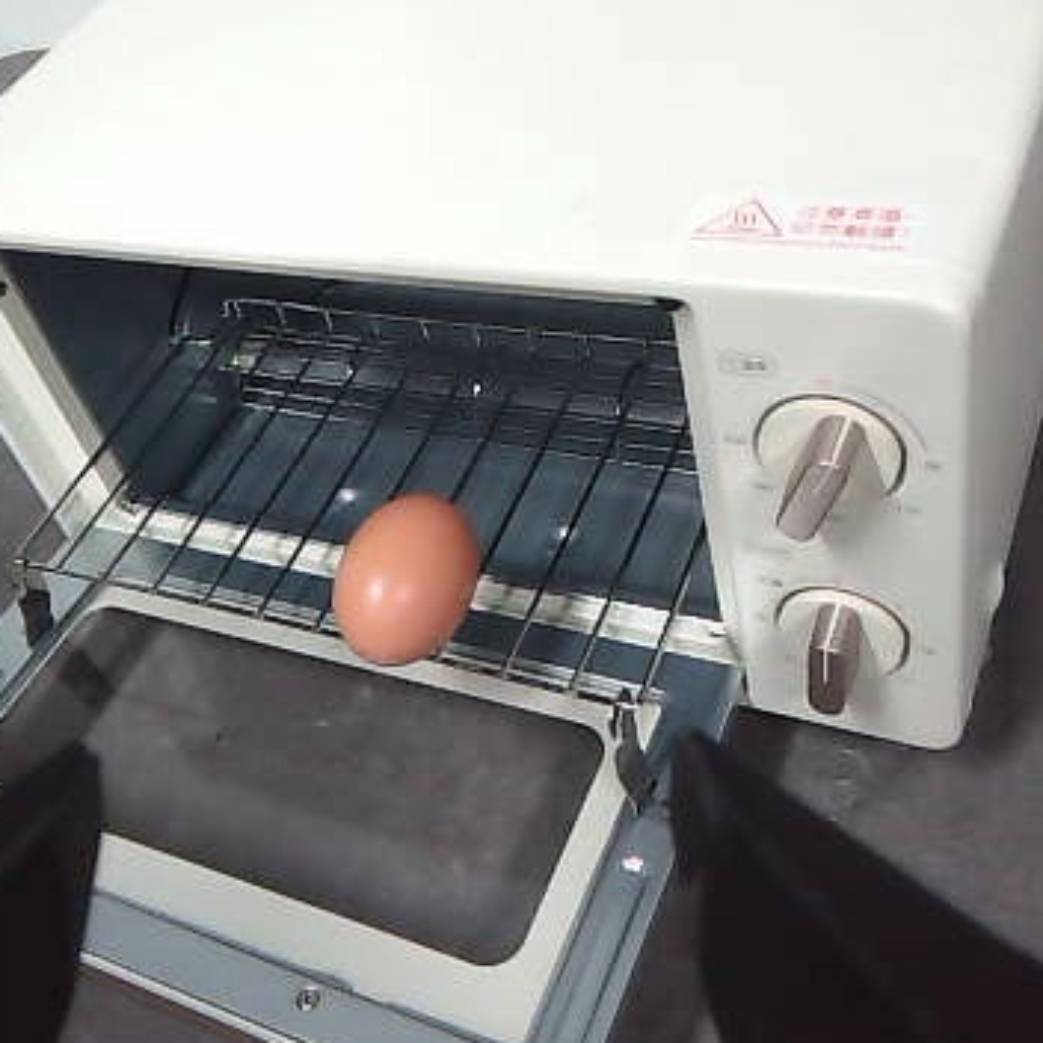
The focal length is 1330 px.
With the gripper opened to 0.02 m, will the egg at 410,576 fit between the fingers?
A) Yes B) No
B)

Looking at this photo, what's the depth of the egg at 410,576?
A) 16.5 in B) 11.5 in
A)

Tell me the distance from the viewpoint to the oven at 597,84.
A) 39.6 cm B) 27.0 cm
A)

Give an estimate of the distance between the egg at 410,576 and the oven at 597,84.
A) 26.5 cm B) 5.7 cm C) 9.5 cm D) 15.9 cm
D)

